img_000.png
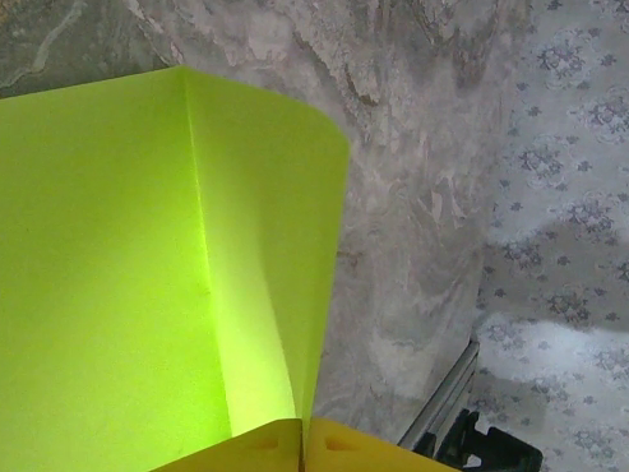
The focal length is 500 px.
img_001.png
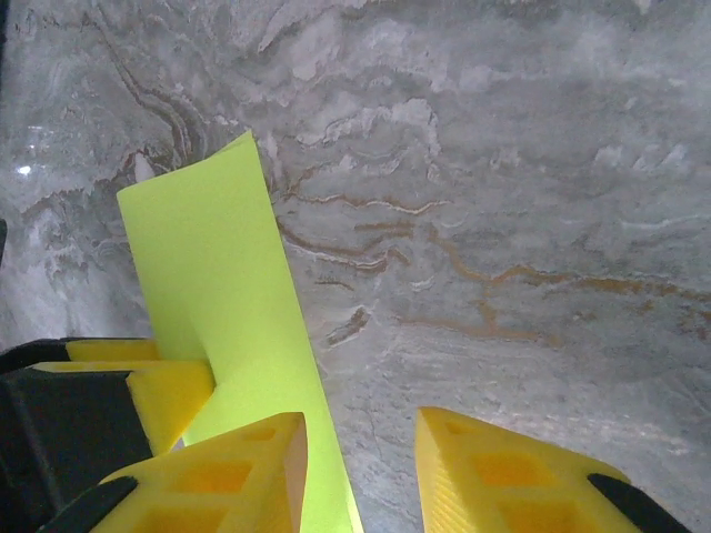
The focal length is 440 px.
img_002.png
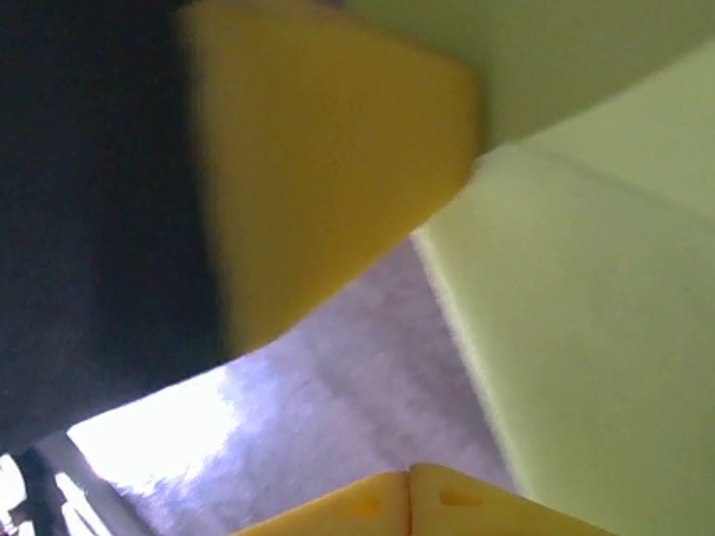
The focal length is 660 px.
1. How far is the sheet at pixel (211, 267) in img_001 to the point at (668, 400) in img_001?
Looks like 6.6 inches.
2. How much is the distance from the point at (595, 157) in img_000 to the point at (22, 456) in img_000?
roughly 24.7 inches
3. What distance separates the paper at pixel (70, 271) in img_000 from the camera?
I'd say 4.4 inches.
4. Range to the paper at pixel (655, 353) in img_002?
Somewhere near 3.0 inches.
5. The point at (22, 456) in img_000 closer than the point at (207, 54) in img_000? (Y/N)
Y.
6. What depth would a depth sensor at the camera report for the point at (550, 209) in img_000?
The depth is 24.4 inches.
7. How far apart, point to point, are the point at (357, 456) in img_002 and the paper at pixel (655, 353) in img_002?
Around 2.7 inches, point to point.
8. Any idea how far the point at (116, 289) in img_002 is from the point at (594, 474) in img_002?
That's roughly 2.6 inches.
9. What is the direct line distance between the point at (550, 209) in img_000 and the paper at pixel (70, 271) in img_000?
Estimated: 24.1 inches.
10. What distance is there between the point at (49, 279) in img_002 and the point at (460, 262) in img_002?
They're about 2.1 inches apart.
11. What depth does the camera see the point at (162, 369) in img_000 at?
Somewhere near 5.7 inches.
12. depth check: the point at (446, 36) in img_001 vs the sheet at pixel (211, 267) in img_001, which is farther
The sheet at pixel (211, 267) in img_001 is further.
